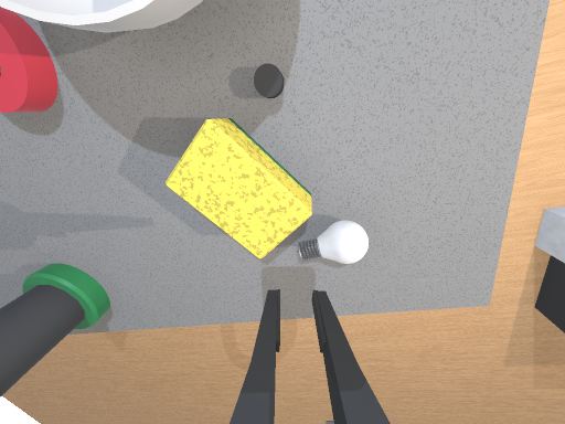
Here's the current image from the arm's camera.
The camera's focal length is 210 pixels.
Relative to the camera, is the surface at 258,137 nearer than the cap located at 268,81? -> nope
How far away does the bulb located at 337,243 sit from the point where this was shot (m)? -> 0.154m
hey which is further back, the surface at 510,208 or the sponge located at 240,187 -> the surface at 510,208
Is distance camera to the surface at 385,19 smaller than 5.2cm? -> nope
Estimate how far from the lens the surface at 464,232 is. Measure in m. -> 0.171m
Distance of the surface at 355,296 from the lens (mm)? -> 213mm
